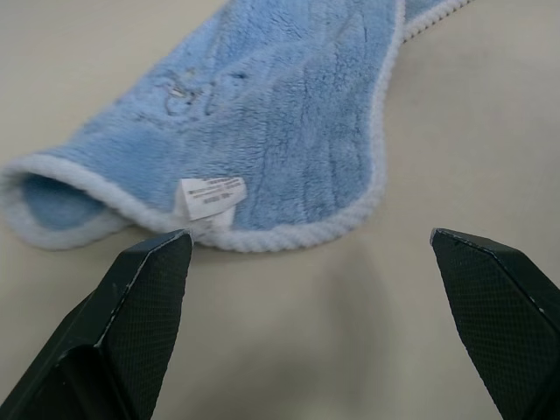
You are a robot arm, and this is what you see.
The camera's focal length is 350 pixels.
Give the pixel coordinates of a white tag. Not visible? Then just say "skip".
Answer: x=210, y=196
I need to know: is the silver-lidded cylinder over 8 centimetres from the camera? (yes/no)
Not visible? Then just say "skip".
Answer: skip
Looking at this photo, is the spot at pixel x=190, y=84 or the spot at pixel x=291, y=398 farther from where the picture was taken?
Answer: The spot at pixel x=190, y=84
Determine the distance from the spot at pixel x=261, y=268 to the spot at pixel x=353, y=170. Spell it out.
Answer: Six centimetres
